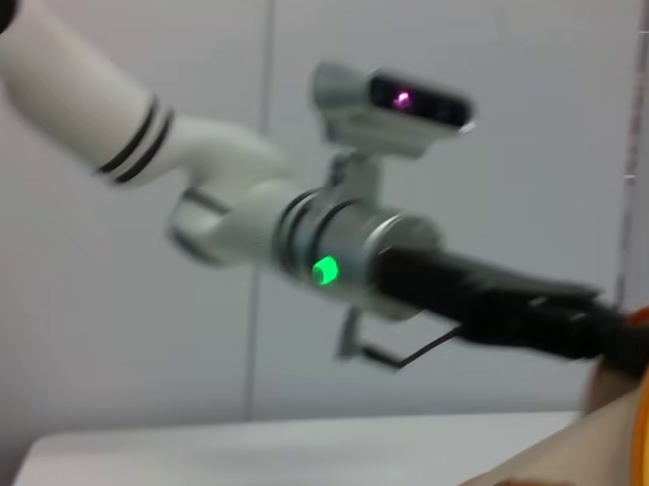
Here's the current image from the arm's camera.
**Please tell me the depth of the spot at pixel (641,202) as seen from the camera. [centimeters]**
Roughly 87.6 cm.

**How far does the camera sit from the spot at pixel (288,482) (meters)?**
Roughly 0.674 m.

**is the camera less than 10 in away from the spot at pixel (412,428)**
No.

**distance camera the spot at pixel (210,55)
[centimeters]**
Roughly 76.5 cm.

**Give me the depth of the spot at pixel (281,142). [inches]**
Roughly 31.1 in.

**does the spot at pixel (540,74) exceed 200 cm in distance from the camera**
No.

